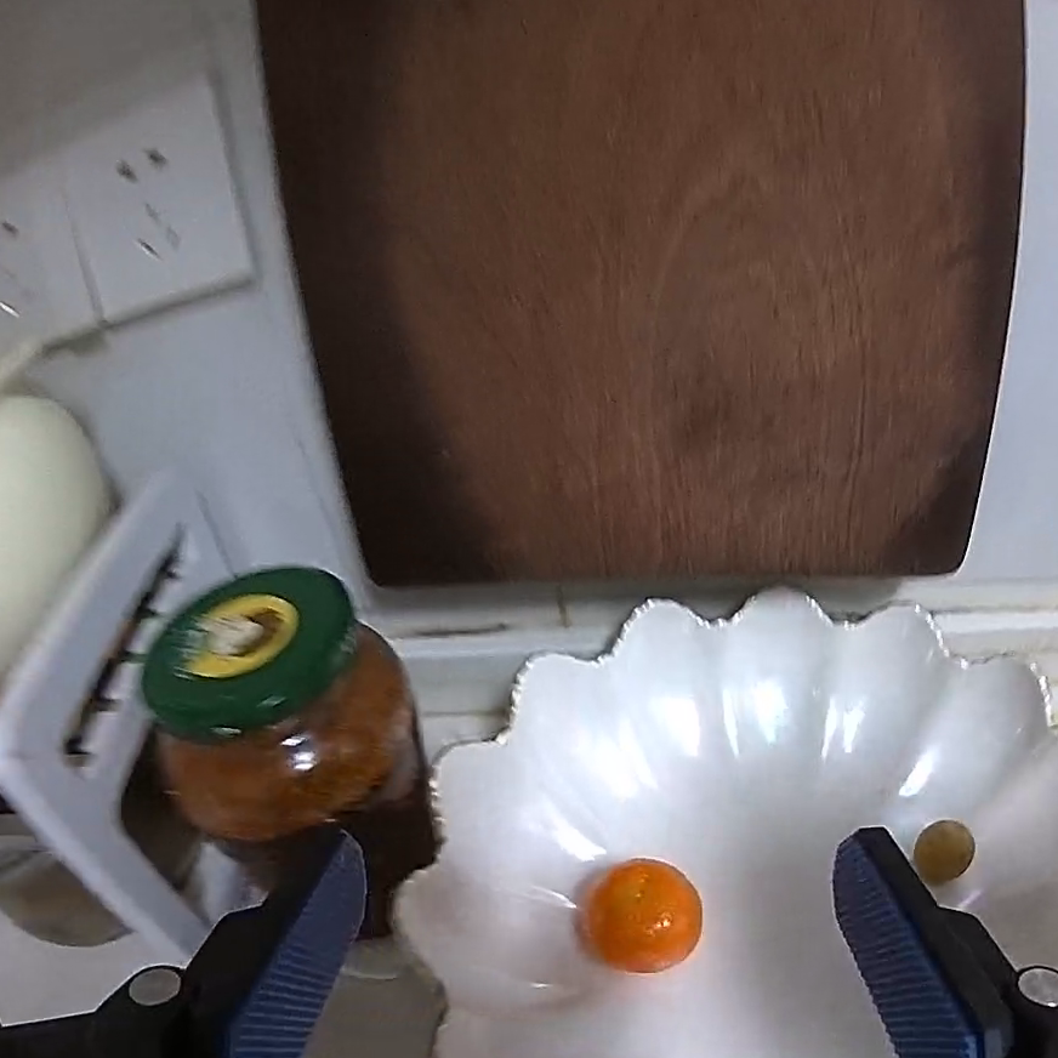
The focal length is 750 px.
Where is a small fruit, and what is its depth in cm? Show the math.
Pixel: (643, 908)
Edges: (582, 915), (701, 915)
Size in pixels = 701 - 582 = 119 px
Actual size ~ 4.4 cm
Distance = focal length * actual size / size in pixels = 750 * 4.4 / 119 = 27.7 cm
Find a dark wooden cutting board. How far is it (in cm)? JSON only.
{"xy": [650, 125], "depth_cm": 20.2}
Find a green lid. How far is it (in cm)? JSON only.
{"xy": [252, 650], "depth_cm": 22.7}
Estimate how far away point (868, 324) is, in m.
0.241
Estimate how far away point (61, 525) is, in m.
0.237
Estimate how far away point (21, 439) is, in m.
0.217
